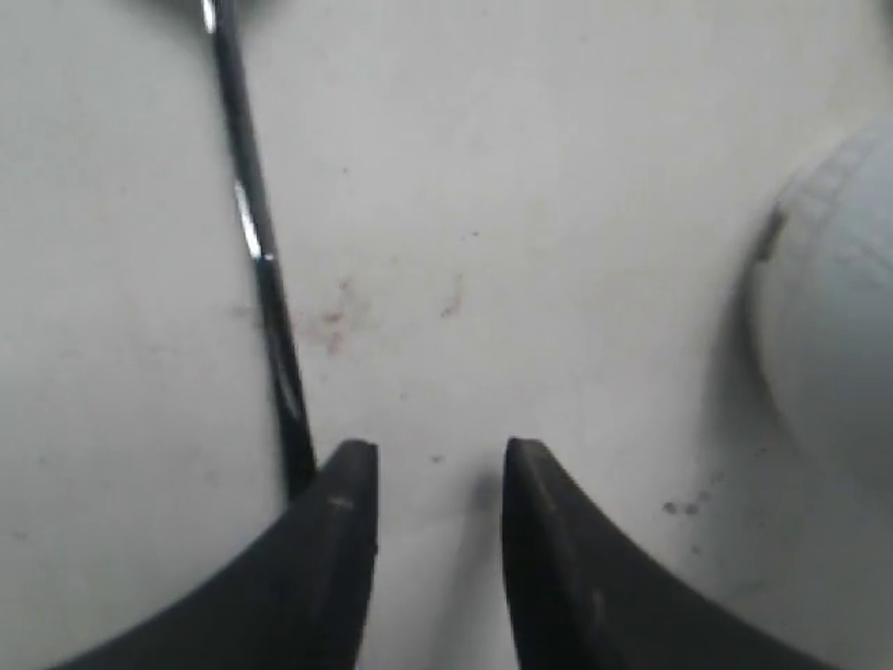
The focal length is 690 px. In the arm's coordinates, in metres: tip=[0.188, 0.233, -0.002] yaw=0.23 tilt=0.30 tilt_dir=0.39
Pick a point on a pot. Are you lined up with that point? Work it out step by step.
Pot: pixel (830, 363)
Going straight down, the gripper lands at: (421, 453)
Offset right in the image ~ 0.061 m
Offset up in the image ~ 0.025 m
Image right, in the arm's axes = (cos(yaw), sin(yaw)) = (cos(0.23), sin(0.23)) = (0.974, 0.228)
Image up, in the arm's axes = (-sin(yaw), cos(yaw)) = (-0.228, 0.974)
Move = offset right * image right + offset up * image up = 0.061 * (0.974, 0.228) + 0.025 * (-0.228, 0.974) = (0.054, 0.038) m
Goal = tip + move = (0.188, 0.233) + (0.054, 0.038) = (0.242, 0.271) m
Distance to move = sqrt(0.054**2 + 0.038**2) = 0.066 m
Lined up (within 0.02 m)? 0.066 >= 0.02, so no
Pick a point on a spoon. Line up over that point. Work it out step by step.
Spoon: pixel (258, 237)
Going straight down, the gripper lands at: (421, 453)
Offset right in the image ~ -0.028 m
Offset up in the image ~ 0.043 m
Image right, in the arm's axes = (cos(yaw), sin(yaw)) = (cos(0.23), sin(0.23)) = (0.974, 0.228)
Image up, in the arm's axes = (-sin(yaw), cos(yaw)) = (-0.228, 0.974)
Move = offset right * image right + offset up * image up = -0.028 * (0.974, 0.228) + 0.043 * (-0.228, 0.974) = (-0.037, 0.035) m
Goal = tip + move = (0.188, 0.233) + (-0.037, 0.035) = (0.151, 0.268) m
Distance to move = sqrt((-0.037)**2 + 0.035**2) = 0.051 m
Lined up before moving (within 0.02 m)? 0.051 >= 0.02, so no
